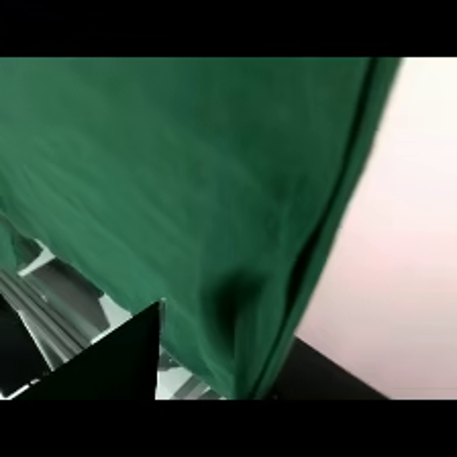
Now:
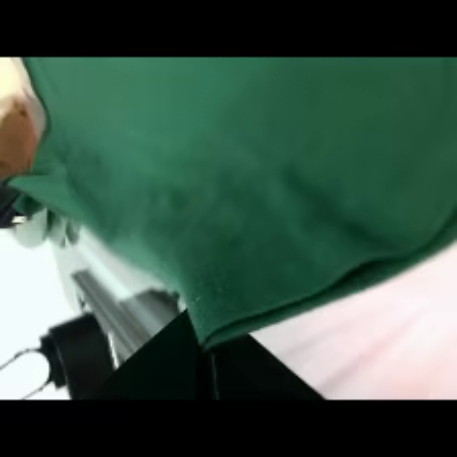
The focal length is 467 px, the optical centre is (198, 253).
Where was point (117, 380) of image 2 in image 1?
on the gripper
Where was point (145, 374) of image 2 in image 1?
on the gripper
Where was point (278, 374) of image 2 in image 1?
on the gripper
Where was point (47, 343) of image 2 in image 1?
out of view
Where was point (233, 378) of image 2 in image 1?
on the gripper
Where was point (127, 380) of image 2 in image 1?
on the gripper
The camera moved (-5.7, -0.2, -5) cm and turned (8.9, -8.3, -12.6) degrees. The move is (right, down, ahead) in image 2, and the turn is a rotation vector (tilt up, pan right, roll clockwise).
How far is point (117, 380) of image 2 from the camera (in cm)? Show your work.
Match in image 1: it moves with the camera, so can't triangulate
Estimated depth: about 12.9 cm
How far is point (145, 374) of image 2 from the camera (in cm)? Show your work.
Match in image 1: it moves with the camera, so can't triangulate
Estimated depth: about 13.2 cm
